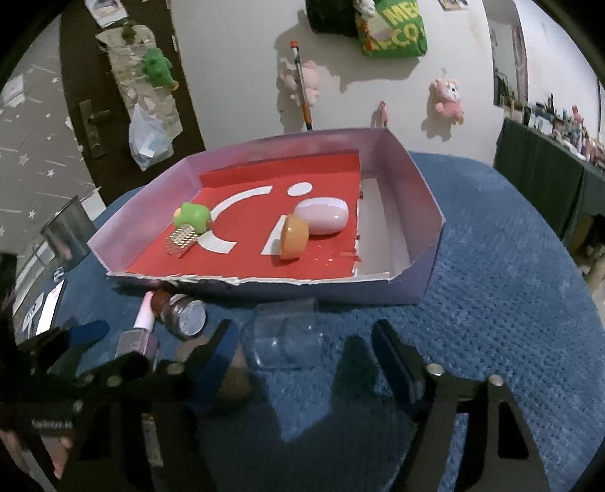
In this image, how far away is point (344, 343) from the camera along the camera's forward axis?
135 millimetres

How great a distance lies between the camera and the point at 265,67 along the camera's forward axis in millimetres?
877

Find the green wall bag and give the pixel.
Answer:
(393, 34)

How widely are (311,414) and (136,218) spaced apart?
0.292m

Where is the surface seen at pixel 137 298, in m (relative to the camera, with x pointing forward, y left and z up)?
(0.196, 0.173, -0.037)

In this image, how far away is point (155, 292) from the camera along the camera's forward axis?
0.544 ft

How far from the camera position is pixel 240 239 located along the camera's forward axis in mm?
234

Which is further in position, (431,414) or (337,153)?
(337,153)

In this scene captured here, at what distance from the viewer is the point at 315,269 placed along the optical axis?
18.2 cm

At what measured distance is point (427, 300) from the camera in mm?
145

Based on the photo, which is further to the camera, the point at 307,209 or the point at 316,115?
the point at 316,115

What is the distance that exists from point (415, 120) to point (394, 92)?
7.53 inches

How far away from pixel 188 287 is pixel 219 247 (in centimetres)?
8.1

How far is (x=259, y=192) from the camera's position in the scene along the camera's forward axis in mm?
305

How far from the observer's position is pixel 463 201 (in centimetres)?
22.7

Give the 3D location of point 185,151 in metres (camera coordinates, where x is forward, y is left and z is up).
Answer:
(1.078, 0.658, 0.623)

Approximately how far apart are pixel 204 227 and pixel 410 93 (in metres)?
1.219

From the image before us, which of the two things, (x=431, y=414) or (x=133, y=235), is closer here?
(x=431, y=414)
